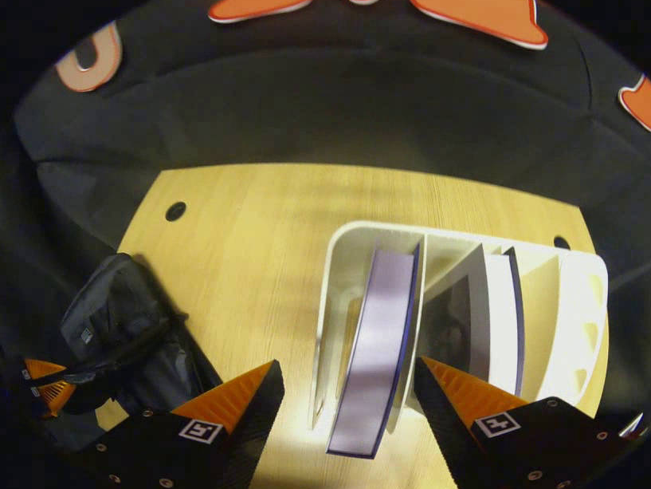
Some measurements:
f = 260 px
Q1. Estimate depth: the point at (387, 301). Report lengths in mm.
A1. Approx. 154 millimetres

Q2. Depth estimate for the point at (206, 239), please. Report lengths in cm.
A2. Approx. 46.2 centimetres

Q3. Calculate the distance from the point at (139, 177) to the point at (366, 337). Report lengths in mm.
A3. Approx. 756 millimetres

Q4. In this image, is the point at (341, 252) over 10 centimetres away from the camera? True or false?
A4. True

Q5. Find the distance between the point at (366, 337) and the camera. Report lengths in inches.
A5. Approx. 5.6 inches

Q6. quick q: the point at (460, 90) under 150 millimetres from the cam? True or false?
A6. False

